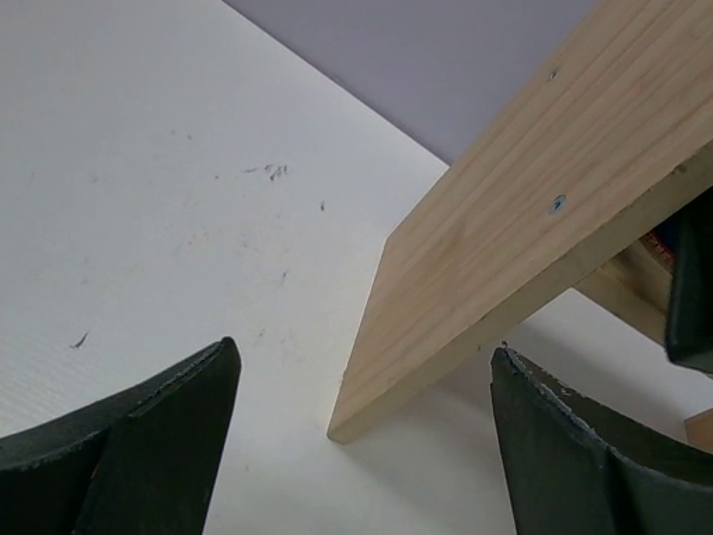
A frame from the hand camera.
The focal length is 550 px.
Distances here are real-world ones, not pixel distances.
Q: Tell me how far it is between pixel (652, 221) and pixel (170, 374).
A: 16.5 cm.
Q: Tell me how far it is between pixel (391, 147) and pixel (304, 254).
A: 19.5 cm.
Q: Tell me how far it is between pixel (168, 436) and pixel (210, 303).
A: 26.8 cm.
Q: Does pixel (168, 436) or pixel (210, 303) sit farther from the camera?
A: Pixel (210, 303).
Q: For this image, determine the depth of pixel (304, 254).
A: 42.9 cm.
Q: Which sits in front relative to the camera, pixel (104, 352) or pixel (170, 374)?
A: Pixel (170, 374).
